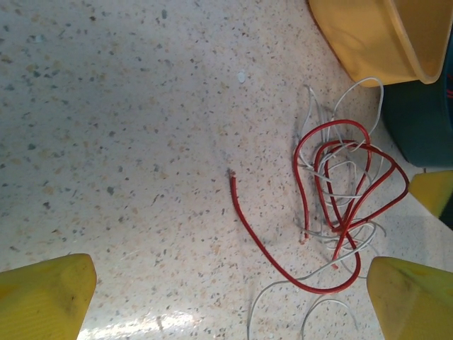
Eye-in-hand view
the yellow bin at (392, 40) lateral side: Right
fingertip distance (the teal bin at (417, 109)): 30.2 cm
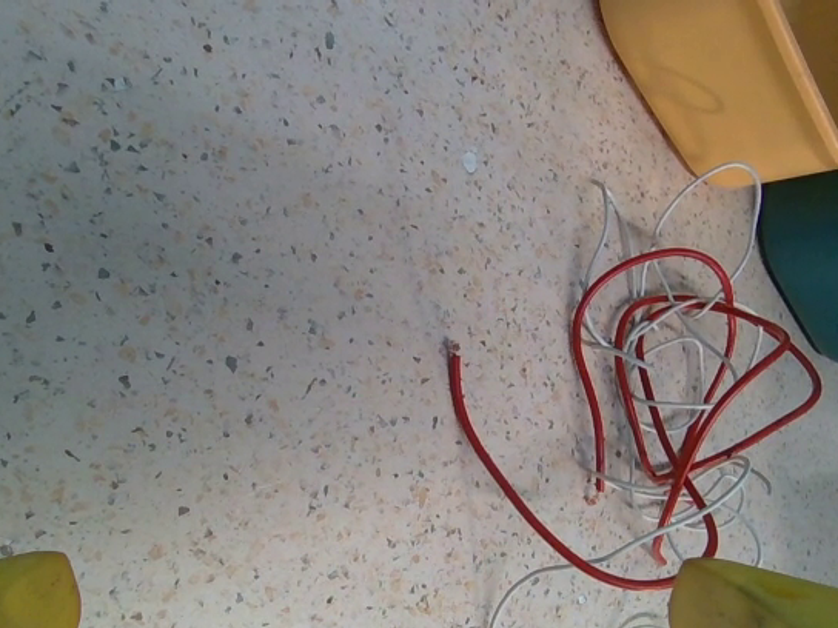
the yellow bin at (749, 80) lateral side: Right
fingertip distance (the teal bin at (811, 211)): 33.7 cm
